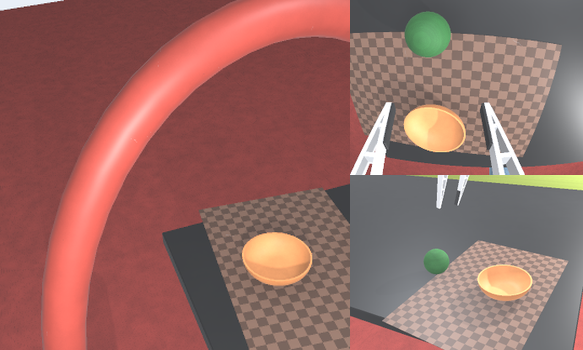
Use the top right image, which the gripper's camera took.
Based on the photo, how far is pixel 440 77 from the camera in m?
0.298

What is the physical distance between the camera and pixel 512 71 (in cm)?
28.4

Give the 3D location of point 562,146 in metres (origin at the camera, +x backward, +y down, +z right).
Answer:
(-0.369, 0.135, 0.226)

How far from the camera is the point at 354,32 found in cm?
26.3

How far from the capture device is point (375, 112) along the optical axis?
0.356m

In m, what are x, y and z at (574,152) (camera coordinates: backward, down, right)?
(-0.380, 0.159, 0.272)

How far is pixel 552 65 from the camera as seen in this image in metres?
0.273

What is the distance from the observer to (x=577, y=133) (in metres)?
0.346

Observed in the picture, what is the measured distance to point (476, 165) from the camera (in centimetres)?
41.9

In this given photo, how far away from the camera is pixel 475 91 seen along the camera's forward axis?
0.308 m

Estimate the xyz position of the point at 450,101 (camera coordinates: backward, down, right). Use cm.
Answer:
(-32.3, 2.6, -2.8)

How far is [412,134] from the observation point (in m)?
0.342
